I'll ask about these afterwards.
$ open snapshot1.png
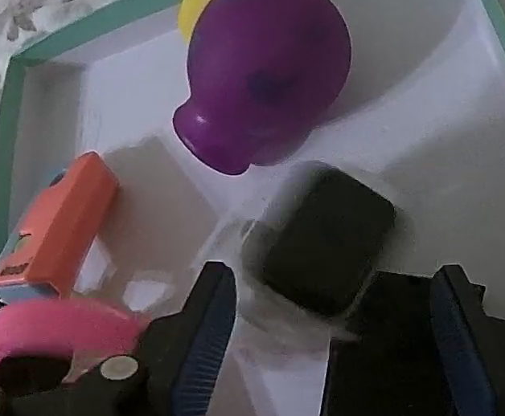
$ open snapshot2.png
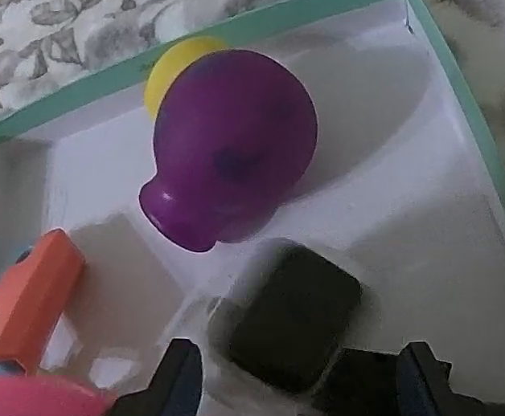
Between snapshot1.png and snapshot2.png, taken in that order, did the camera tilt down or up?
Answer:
up
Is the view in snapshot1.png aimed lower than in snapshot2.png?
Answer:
yes
